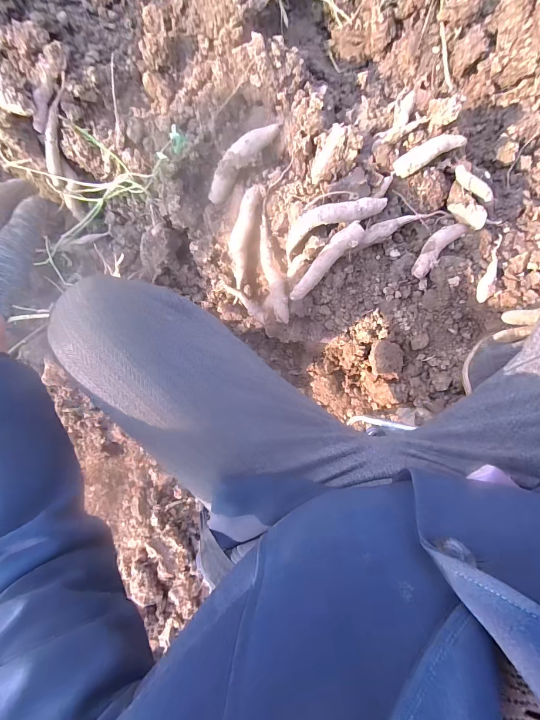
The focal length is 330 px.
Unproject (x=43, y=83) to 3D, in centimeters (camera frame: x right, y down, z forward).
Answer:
(-49.3, -60.2, 72.3)

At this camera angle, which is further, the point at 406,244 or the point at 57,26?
the point at 57,26

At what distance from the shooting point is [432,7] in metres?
0.733

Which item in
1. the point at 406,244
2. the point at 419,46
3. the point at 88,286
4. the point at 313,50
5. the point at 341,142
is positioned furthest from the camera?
the point at 313,50

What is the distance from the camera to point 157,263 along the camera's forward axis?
2.466ft

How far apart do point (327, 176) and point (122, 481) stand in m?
0.766

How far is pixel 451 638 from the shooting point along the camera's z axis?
0.150 metres

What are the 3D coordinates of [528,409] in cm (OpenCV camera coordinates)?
(25.2, 4.8, 32.5)

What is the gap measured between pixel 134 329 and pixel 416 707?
0.983 feet

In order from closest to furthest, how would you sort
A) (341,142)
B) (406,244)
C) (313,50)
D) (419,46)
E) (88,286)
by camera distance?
(88,286)
(341,142)
(406,244)
(419,46)
(313,50)

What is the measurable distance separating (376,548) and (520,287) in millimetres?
638

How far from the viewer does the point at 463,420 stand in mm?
388

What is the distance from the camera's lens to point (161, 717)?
0.130 meters

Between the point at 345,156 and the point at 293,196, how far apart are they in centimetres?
11.7

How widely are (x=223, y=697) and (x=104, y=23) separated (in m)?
1.282

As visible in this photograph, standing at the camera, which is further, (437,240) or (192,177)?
(192,177)

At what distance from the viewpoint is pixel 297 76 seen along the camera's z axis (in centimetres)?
65.6

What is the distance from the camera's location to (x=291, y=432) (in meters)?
0.395

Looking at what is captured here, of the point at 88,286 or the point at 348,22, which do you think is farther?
the point at 348,22

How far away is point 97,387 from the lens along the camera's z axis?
1.005 ft

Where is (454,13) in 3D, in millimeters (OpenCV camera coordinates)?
(395, -740, 711)

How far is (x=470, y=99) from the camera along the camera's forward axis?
78.1 cm

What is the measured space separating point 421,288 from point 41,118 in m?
0.900
